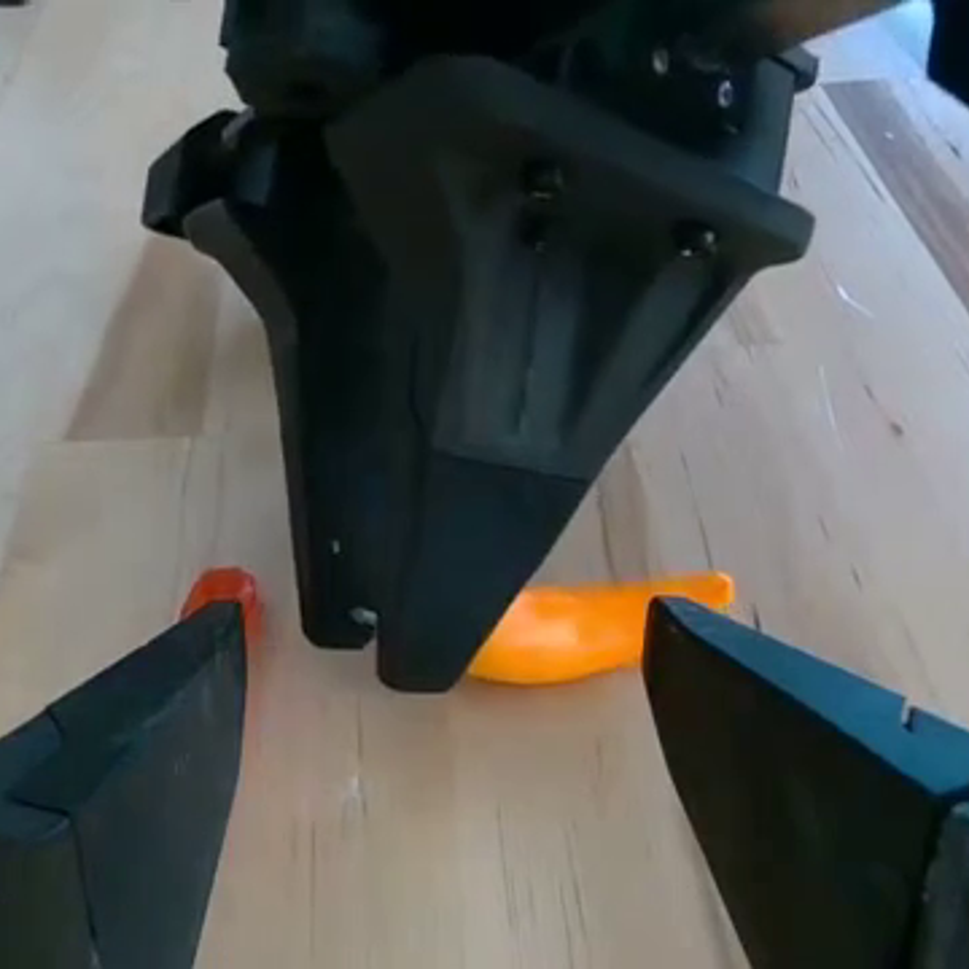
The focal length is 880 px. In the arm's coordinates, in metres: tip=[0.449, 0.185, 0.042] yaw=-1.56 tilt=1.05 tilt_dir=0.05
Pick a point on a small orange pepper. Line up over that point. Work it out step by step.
Small orange pepper: pixel (569, 631)
Going straight down, the gripper lands at: (463, 777)
Gap right in the image ≈ 0.019 m
Gap up in the image ≈ 0.022 m
Image right, in the arm's axes = (cos(yaw), sin(yaw)) = (cos(-1.56), sin(-1.56)) = (0.011, -1.000)
Image up, in the arm's axes = (-sin(yaw), cos(yaw)) = (1.000, 0.011)
Move = gap right * image right + gap up * image up = 0.019 * (0.011, -1.000) + 0.022 * (1.000, 0.011) = (0.022, -0.019) m
Target = tip + move = (0.449, 0.185) + (0.022, -0.019) = (0.471, 0.166) m
Length of the move = sqrt(0.022^2 + (-0.019)^2) = 0.029 m
Lined up to begin with (within 0.02 m)? 0.029 >= 0.02, so no
